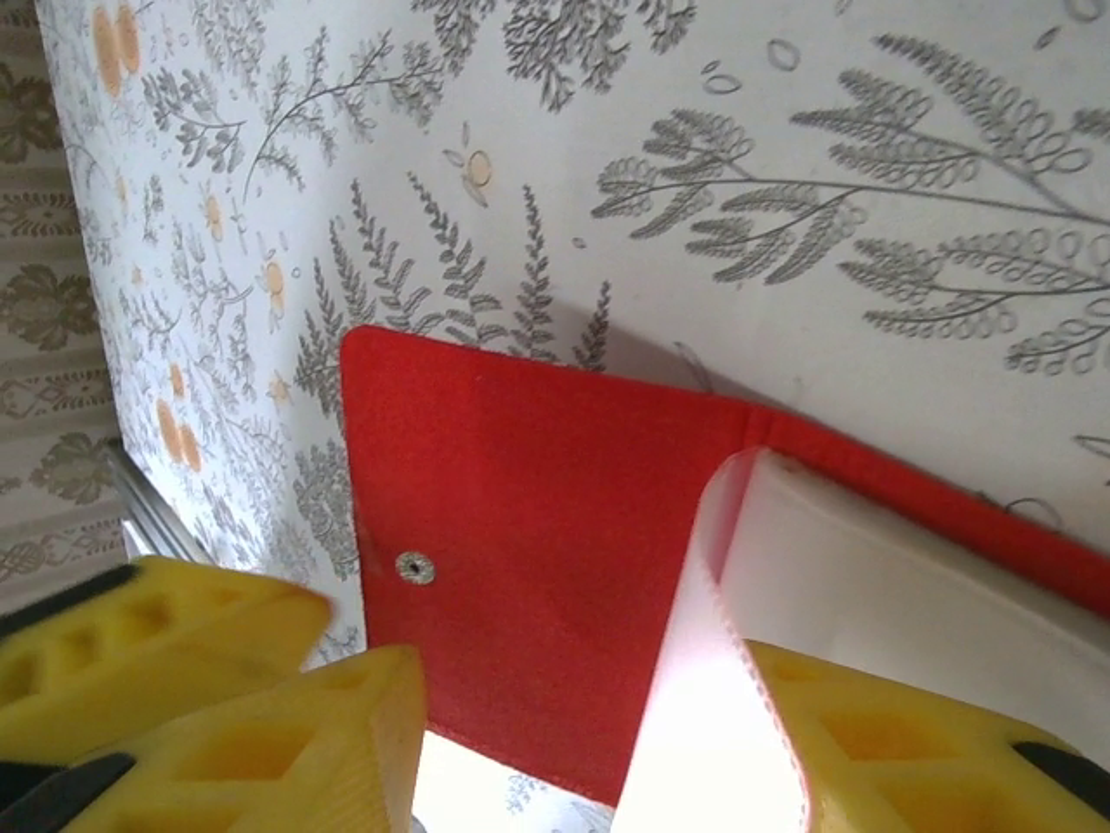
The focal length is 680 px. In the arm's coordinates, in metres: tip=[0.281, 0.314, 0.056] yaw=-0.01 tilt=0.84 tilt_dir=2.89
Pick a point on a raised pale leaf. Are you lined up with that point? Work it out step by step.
Raised pale leaf: pixel (685, 677)
Going straight down, the gripper lands at: (714, 586)
Offset right in the picture ≈ -0.005 m
Offset up in the picture ≈ -0.021 m
Picture right, in the arm's axes = (cos(yaw), sin(yaw)) = (cos(-0.01), sin(-0.01)) = (1.000, -0.010)
Picture up, in the arm's axes = (-sin(yaw), cos(yaw)) = (0.010, 1.000)
Move = offset right × picture right + offset up × picture up = -0.005 × (1.000, -0.010) + (-0.021) × (0.010, 1.000) = (-0.005, -0.021) m
Goal = tip + move = (0.281, 0.314) + (-0.005, -0.021) = (0.276, 0.293) m
Distance to move = √((-0.005)² + (-0.021)²) = 0.022 m
Lined up (within 0.02 m)? 0.022 ≥ 0.02, so no
